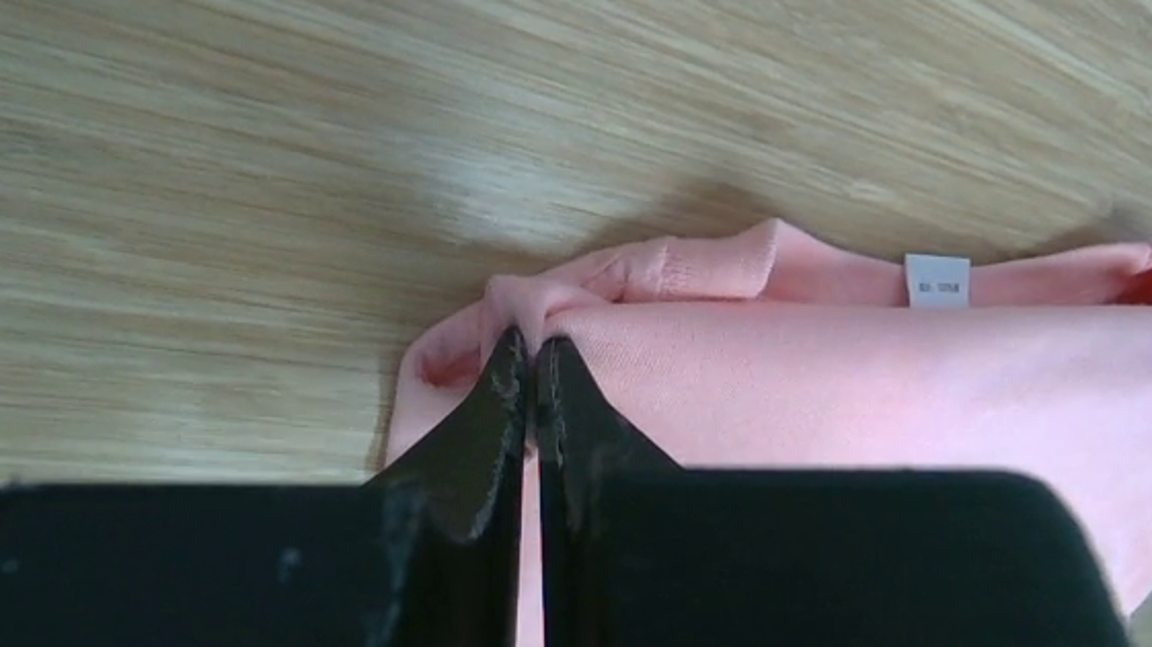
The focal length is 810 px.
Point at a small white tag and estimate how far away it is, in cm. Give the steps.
Position in the image: (937, 286)
Edges: (937, 255), (937, 307)
Size in the image = 307 − 255 = 52 px
Actual size ≈ 1.3 cm
Distance = focal length × actual size / size in the image = 810 × 1.3 / 52 = 20.2 cm
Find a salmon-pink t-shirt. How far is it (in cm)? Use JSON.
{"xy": [884, 395], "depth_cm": 18.6}
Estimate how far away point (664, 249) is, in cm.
16.4
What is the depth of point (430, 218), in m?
0.143
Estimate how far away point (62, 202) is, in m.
0.118
